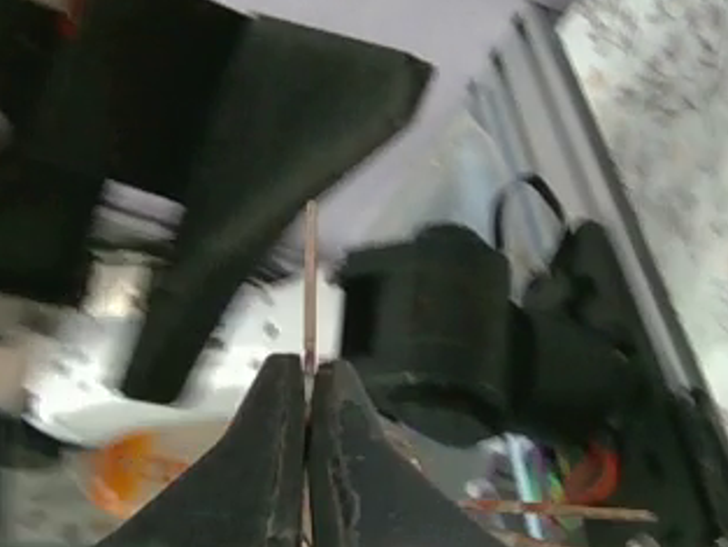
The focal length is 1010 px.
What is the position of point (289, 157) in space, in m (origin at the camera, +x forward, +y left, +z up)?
(0.216, 0.016, 0.025)

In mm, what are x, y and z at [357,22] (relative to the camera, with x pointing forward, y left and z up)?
(700, 5, 176)

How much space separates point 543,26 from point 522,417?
0.316m

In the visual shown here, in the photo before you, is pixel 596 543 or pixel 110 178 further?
pixel 596 543

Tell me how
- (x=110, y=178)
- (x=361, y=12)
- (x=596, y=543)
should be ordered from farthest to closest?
(x=361, y=12), (x=596, y=543), (x=110, y=178)

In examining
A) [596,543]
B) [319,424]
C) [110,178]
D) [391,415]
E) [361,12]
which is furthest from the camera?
[361,12]

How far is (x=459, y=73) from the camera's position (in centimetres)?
74.0

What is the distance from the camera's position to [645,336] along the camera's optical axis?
0.498 metres

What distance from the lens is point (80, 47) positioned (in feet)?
0.738

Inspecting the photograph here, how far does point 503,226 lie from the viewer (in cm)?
64.5

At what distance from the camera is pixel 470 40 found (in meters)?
0.722

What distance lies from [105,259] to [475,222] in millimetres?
447

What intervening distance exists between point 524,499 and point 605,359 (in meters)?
0.111

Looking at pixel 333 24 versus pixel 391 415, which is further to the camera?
pixel 333 24

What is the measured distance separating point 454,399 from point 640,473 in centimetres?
10.6

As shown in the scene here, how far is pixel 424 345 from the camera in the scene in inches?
16.63

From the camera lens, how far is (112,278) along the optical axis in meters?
0.253

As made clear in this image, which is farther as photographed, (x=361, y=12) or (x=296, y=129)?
(x=361, y=12)

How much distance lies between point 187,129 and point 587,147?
385 mm

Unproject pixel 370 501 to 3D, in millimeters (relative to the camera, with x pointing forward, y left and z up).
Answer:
(90, -1, -20)

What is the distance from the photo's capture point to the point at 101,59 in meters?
0.228

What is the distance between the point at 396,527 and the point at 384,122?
0.122 m

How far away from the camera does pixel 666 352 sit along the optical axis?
48.8cm
